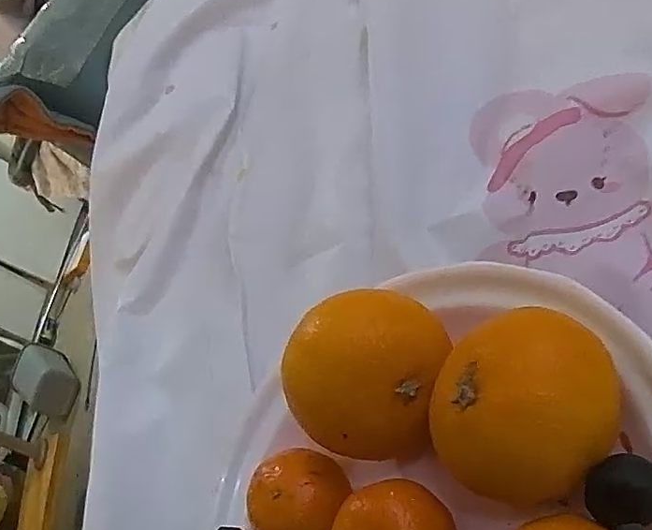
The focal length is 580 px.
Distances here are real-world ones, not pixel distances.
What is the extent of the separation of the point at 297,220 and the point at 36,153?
0.647m

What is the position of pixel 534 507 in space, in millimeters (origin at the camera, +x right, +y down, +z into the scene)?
(67, 79, 167)

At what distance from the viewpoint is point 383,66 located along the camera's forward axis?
0.990 feet

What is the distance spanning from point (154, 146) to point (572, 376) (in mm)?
374

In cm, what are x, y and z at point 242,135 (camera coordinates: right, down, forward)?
(-6.2, -9.5, 41.3)

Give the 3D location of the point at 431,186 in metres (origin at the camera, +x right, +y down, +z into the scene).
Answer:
(0.049, -0.038, 0.271)

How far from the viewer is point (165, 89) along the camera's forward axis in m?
0.457

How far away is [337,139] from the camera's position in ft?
1.082

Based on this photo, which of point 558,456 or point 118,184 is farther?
point 118,184

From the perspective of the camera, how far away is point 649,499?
128 mm

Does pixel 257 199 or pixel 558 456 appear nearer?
pixel 558 456

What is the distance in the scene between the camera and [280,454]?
0.721 feet

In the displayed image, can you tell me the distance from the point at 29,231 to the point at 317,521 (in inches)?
102.14

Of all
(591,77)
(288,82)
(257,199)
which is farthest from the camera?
(288,82)

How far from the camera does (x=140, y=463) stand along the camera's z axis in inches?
11.52

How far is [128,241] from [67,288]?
85.28 inches

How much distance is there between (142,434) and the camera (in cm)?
30.2

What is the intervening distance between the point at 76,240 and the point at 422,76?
99.09 inches

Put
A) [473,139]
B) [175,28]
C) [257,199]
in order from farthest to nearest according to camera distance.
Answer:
1. [175,28]
2. [257,199]
3. [473,139]

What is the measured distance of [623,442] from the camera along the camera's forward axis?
0.151 meters

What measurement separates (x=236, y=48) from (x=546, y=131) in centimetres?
32.6

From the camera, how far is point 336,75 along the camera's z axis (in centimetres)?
37.0

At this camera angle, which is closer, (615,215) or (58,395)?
(615,215)
